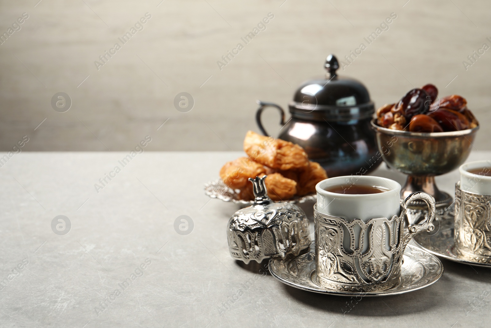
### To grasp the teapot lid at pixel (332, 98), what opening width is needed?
Around 3.1 in.

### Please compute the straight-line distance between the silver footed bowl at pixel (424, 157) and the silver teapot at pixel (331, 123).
Around 4.9 in.

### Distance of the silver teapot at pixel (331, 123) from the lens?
Around 26.9 in.

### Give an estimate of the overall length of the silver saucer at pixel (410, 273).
Around 4.8 in.

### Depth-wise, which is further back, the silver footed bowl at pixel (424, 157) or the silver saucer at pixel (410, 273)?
The silver footed bowl.

